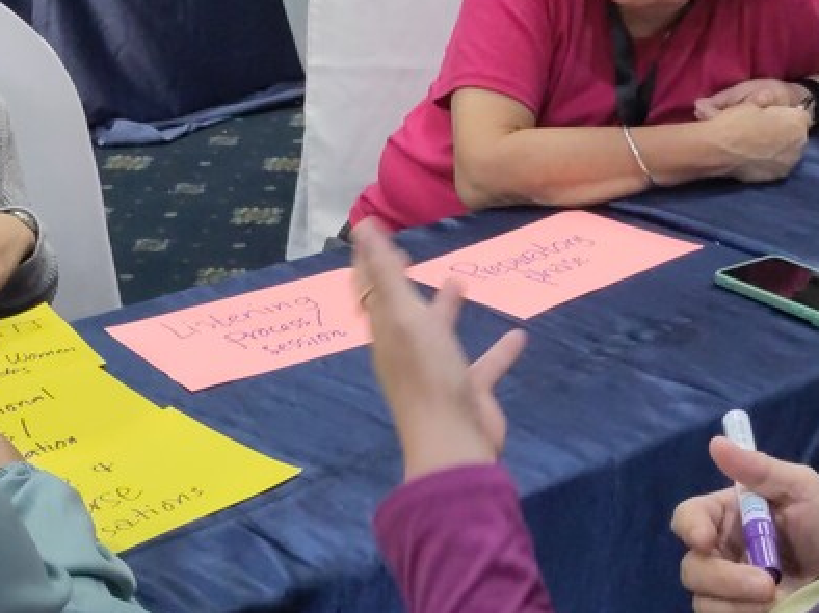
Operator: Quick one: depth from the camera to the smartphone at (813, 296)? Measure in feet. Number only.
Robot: 6.1
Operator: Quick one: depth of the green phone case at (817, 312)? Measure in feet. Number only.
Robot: 6.0
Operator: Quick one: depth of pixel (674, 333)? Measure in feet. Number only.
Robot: 5.9
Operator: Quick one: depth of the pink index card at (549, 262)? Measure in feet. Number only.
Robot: 6.3
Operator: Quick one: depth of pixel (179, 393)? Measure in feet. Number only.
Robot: 5.5
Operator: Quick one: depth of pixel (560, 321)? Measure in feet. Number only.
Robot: 5.9
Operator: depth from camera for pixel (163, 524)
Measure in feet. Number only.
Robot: 5.0
